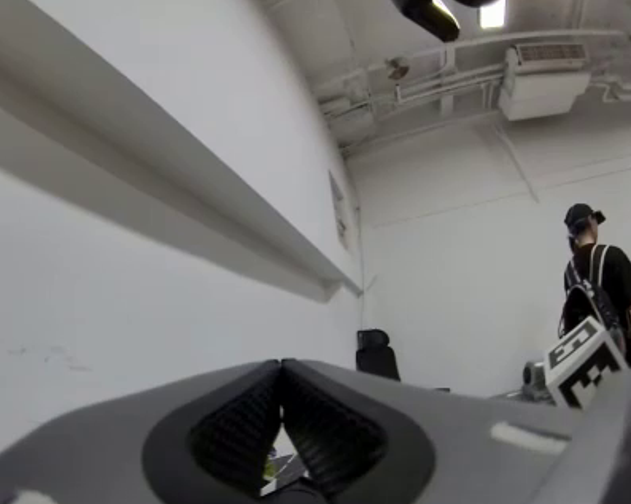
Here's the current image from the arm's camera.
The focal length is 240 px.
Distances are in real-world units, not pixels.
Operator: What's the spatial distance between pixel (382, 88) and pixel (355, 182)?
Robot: 3.2 ft
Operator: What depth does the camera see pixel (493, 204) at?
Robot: 6.7 ft
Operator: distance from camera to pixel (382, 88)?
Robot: 6.4 ft
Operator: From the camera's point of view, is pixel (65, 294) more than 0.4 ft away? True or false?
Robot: true
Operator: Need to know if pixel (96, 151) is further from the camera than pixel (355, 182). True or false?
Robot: false
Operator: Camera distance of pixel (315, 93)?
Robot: 6.1 ft
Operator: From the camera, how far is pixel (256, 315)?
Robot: 2.6 ft
